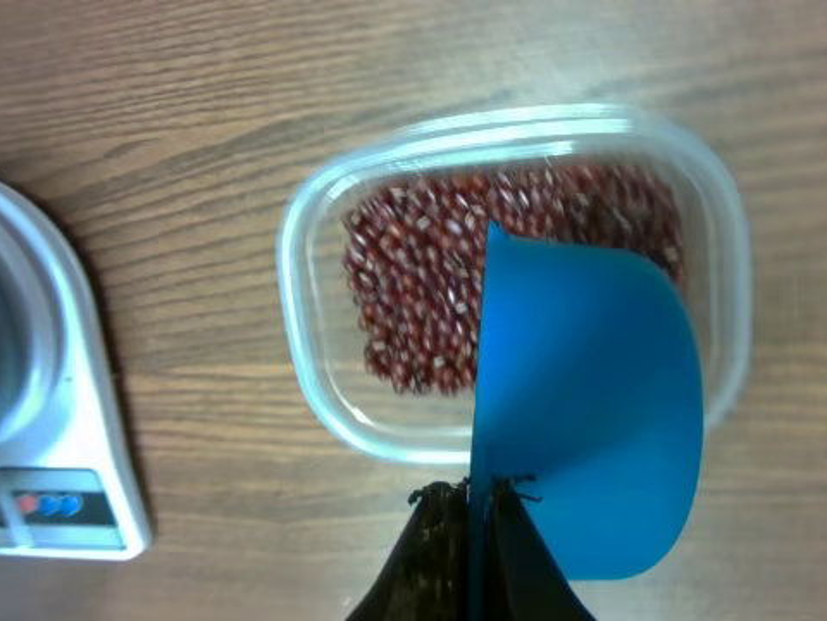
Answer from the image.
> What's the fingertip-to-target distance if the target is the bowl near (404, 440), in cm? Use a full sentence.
Distance from the claw tips to the bowl near (404, 440) is estimated at 12.1 cm.
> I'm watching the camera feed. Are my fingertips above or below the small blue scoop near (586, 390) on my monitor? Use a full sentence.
In the 2D image, the fingertips are below the small blue scoop near (586, 390).
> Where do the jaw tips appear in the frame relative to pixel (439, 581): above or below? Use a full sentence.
The jaw tips appear above pixel (439, 581) in the frame.
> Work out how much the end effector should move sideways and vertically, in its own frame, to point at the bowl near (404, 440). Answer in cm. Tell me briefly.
Go 3.1 cm to the left and 6.2 cm down.
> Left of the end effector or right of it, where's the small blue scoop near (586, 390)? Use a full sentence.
With the gripper as reference, the small blue scoop near (586, 390) sits to the right.
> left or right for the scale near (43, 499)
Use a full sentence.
Compared with the jaws, the scale near (43, 499) is off to the left.
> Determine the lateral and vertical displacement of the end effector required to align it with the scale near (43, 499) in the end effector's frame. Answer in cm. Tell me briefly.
You'd move 25.0 cm to the left and 15.7 cm down.
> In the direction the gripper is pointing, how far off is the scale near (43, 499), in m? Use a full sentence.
The approach-axis offset between the TCP and the scale near (43, 499) is 0.166 m.
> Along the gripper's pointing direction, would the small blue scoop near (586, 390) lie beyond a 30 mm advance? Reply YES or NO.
NO
